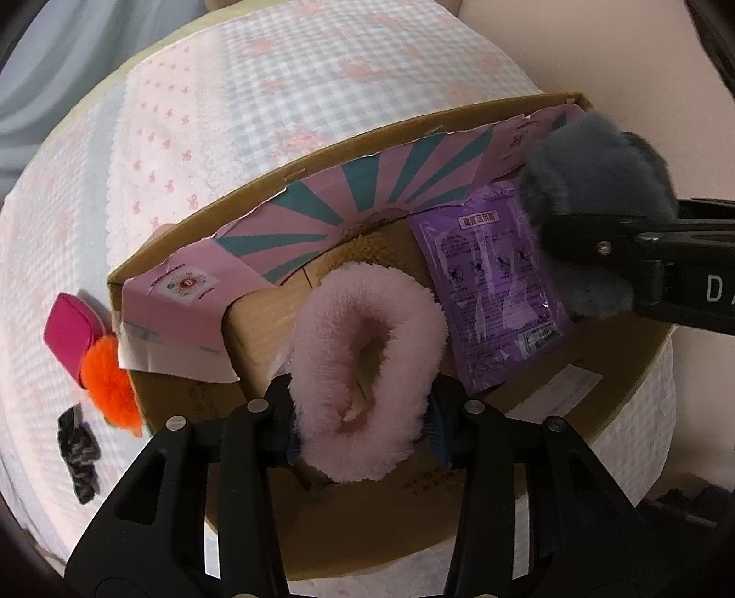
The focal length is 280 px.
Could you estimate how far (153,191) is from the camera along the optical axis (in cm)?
20.0

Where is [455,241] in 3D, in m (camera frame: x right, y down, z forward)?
(0.063, -0.032, 0.188)

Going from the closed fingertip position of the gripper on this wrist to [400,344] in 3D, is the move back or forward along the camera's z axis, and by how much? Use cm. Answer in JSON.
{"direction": "back", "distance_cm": 4.2}

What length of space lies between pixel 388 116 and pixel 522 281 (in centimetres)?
17.5

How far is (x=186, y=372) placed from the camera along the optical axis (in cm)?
11.7

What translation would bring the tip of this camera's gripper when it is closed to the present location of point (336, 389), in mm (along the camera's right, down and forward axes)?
(-9, -2, -44)

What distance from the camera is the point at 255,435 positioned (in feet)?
0.220

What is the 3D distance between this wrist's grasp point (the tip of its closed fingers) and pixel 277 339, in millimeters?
72

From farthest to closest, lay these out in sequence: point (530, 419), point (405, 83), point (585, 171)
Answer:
point (405, 83) > point (530, 419) > point (585, 171)

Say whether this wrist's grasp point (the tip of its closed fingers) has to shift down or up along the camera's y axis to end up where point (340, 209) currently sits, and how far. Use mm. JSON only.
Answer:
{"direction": "up", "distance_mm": 74}

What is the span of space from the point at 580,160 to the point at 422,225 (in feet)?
0.404

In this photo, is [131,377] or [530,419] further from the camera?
[530,419]

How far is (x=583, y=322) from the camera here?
0.553ft

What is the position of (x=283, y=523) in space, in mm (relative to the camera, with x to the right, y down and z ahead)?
(-44, 128, 109)

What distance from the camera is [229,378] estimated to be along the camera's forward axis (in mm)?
148

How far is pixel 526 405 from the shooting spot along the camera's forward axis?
131 mm

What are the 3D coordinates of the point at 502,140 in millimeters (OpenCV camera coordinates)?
(78, -84, 131)

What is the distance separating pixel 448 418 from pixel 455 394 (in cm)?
1.3

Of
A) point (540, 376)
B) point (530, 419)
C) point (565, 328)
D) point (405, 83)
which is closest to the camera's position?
point (530, 419)

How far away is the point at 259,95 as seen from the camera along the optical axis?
0.717 ft

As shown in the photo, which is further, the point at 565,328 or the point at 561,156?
the point at 565,328

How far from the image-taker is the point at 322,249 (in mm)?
170

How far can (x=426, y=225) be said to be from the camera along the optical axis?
18.9 centimetres

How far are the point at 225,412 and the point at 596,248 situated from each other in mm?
183

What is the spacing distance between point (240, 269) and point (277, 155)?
119 millimetres

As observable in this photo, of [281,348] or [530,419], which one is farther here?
[281,348]
